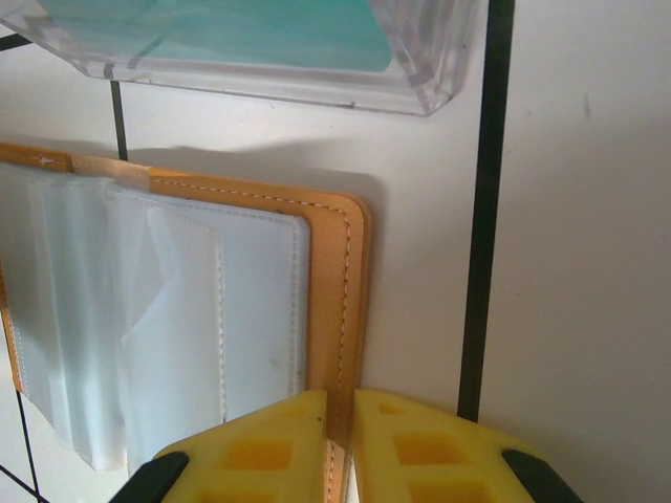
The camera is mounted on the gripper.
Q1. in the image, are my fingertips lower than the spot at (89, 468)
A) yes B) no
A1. B)

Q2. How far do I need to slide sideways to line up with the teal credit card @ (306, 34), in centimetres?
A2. 0.7 cm left

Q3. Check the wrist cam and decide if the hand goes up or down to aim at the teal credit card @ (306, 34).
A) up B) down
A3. A)

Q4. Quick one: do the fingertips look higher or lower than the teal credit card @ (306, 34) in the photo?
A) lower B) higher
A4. A)

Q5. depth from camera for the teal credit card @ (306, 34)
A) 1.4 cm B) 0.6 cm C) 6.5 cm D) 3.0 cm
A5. C)

